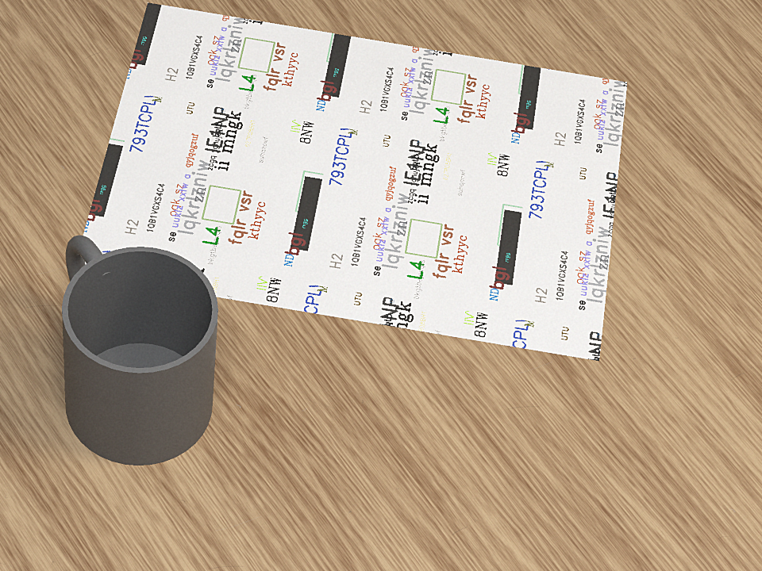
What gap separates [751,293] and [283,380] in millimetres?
276

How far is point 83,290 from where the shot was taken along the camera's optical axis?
118.1 centimetres

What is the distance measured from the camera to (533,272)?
4.285 ft

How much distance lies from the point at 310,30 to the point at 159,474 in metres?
0.330

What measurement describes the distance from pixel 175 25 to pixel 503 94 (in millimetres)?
203

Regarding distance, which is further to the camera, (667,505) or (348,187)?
(348,187)

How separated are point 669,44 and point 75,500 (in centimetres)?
48.5

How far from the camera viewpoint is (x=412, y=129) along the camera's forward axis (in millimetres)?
1361

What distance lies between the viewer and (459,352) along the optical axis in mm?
1269

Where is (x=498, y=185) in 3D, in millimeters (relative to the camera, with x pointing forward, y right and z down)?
(1342, 69, -59)

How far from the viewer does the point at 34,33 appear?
137.9cm

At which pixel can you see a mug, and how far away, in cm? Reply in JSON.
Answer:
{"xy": [137, 331], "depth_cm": 123.9}

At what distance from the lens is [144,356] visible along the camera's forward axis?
4.079ft

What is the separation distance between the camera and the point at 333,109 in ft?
4.477

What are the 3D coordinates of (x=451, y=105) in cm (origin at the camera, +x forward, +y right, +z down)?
(137.5, 4.2, -10.8)

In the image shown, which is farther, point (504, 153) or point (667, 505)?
point (504, 153)

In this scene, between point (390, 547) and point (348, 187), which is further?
point (348, 187)

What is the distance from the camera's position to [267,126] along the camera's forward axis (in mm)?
1352
